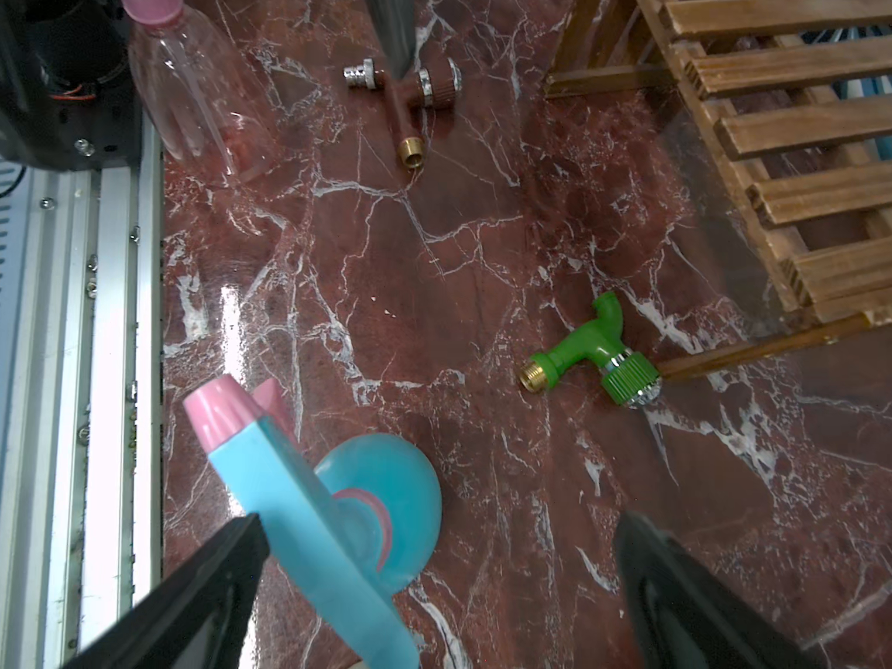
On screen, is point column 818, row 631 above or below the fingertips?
below
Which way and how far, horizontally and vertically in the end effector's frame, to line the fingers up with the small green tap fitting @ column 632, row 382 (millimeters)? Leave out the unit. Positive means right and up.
[141, -85]
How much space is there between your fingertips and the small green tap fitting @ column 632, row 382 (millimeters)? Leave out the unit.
242
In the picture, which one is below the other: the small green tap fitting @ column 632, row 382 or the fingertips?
the fingertips
